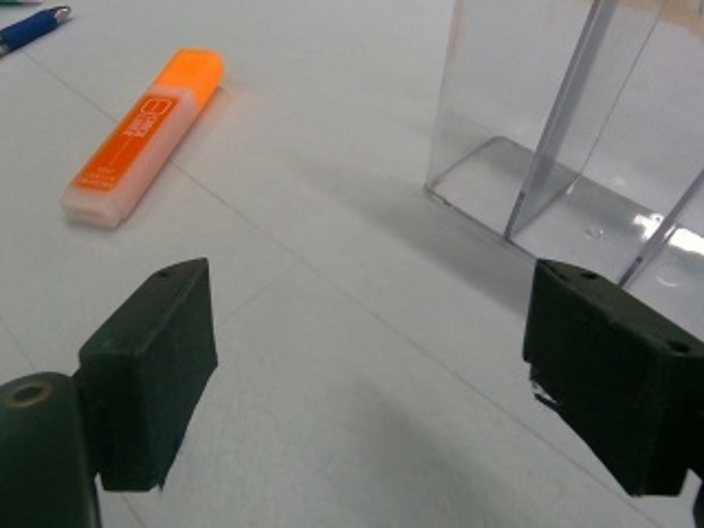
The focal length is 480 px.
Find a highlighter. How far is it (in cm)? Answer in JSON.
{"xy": [102, 194], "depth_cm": 18.7}
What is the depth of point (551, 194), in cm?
19.6
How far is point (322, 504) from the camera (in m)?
0.129
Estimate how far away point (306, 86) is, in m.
0.261
